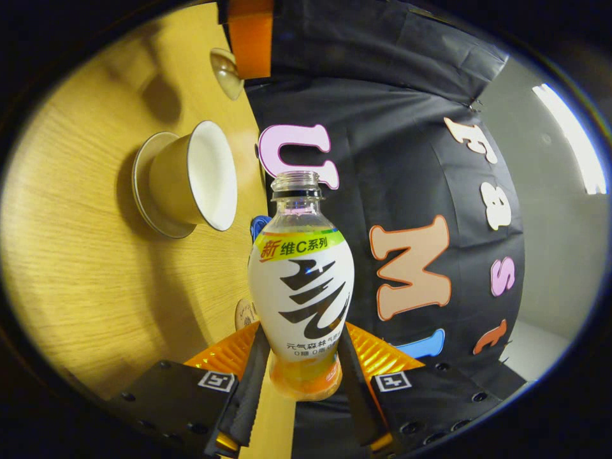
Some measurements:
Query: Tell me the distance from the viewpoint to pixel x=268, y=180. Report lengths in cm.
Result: About 71.3 centimeters.
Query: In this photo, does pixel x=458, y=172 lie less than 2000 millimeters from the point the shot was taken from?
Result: Yes.
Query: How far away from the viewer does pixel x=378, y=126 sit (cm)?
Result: About 64.6 centimeters.
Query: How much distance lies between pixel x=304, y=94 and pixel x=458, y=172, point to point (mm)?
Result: About 738 millimeters.
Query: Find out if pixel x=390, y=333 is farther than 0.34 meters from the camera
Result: Yes.
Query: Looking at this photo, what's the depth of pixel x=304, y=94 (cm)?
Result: About 62.5 centimeters.
